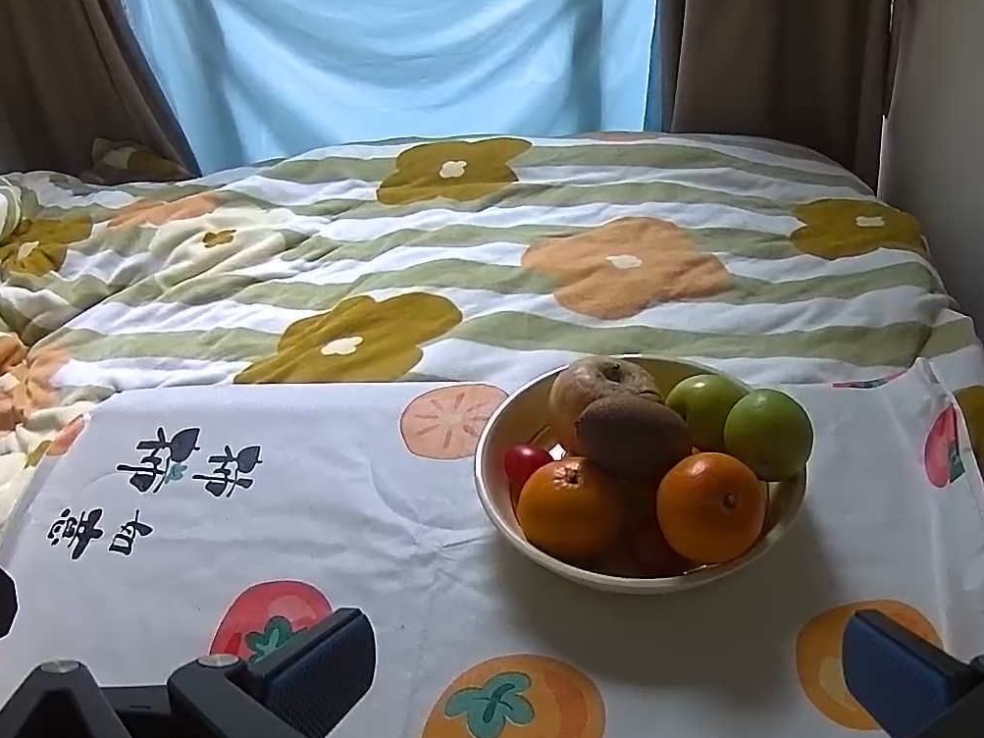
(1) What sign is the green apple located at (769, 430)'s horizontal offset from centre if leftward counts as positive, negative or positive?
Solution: negative
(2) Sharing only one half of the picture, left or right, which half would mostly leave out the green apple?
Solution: left
